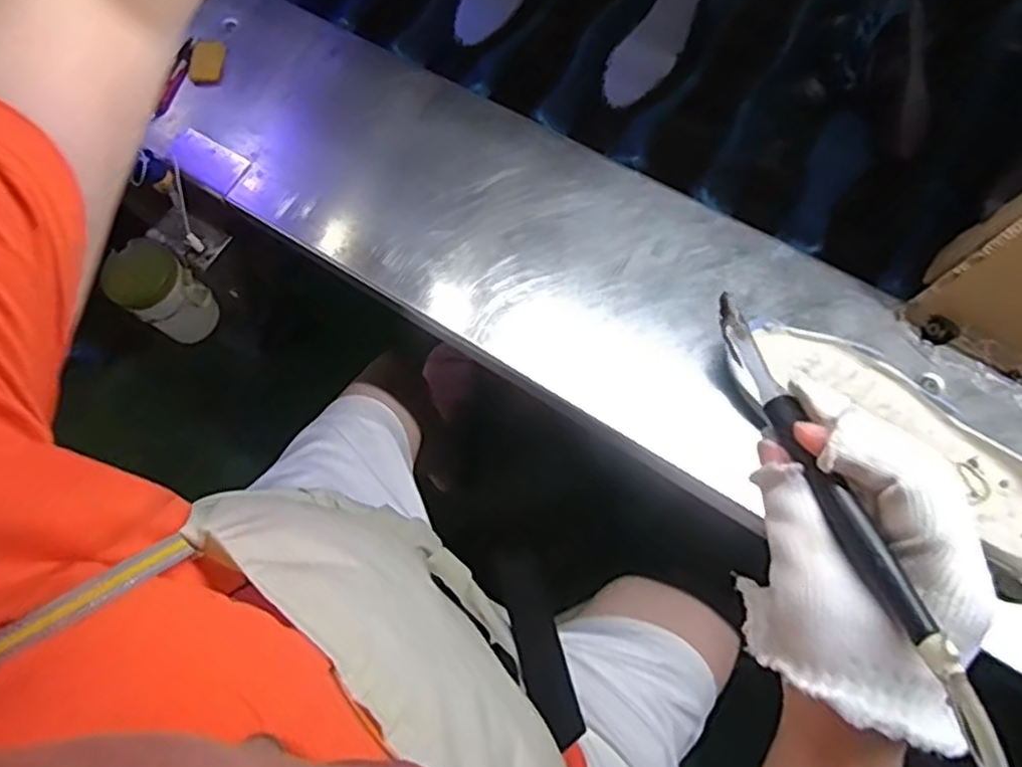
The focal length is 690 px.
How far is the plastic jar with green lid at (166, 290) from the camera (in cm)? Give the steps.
Endpoints: (109, 255), (218, 323)
Actual size: about 14.2 cm
Apparent size = sqrt((218 - 109)^2 + (323 - 255)^2) = 128 px
Distance = focal length * actual size / apparent size = 690 * 14.2 / 128 = 76.5 cm
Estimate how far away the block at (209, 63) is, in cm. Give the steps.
Endpoints: (207, 40), (207, 86)
Actual size: about 5.1 cm
Apparent size = 86 - 40 = 46 px
Distance = focal length * actual size / apparent size = 690 * 5.1 / 46 = 76.5 cm
